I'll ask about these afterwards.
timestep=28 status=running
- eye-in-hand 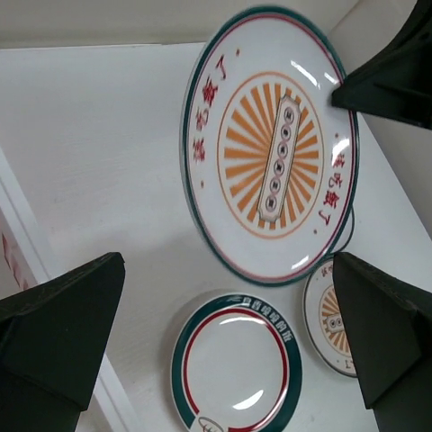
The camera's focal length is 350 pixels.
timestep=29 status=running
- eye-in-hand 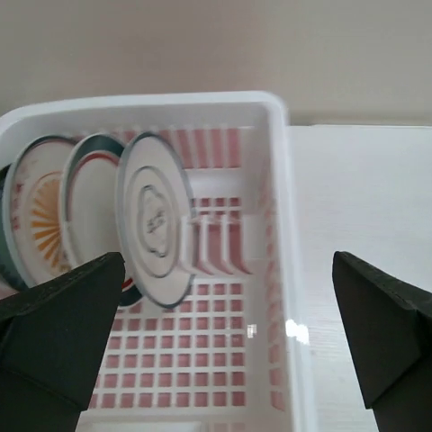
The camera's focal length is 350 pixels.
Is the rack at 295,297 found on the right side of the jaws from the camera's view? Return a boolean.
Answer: True
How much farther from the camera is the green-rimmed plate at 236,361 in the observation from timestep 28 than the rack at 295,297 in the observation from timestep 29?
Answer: 14.3 cm
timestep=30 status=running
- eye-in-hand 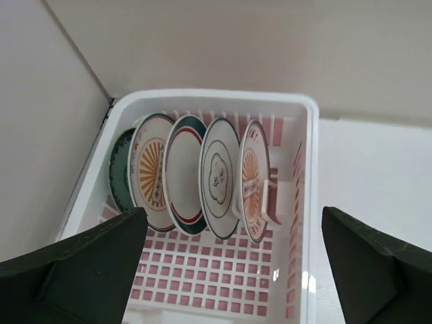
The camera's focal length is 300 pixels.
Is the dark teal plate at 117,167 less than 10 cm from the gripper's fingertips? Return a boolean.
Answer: False
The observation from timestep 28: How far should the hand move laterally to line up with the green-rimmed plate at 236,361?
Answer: 0.3 cm right
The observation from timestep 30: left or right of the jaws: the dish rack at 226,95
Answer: Left
